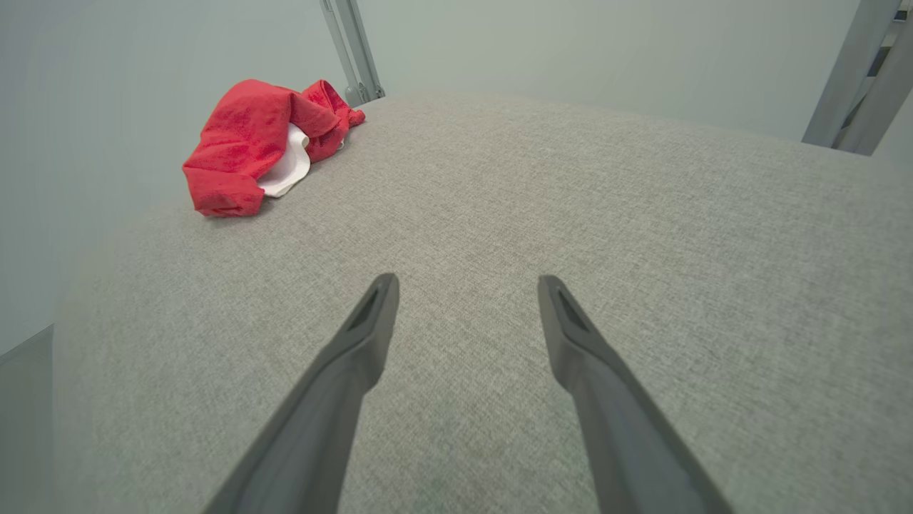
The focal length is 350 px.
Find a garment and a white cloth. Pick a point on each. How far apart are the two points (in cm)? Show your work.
Garment: at (239, 150), depth ≈ 29.9 cm
White cloth: at (289, 170), depth ≈ 31.5 cm
Gap across the image ≈ 3.9 cm
Depth gap = 31.5 - 29.9 = 1.6 cm
Distance = √(gap across the image² + depth gap²) = √(3.9² + 1.6²) = 4.2 cm
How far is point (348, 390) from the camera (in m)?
0.071
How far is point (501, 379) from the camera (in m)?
0.139
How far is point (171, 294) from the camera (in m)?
0.235
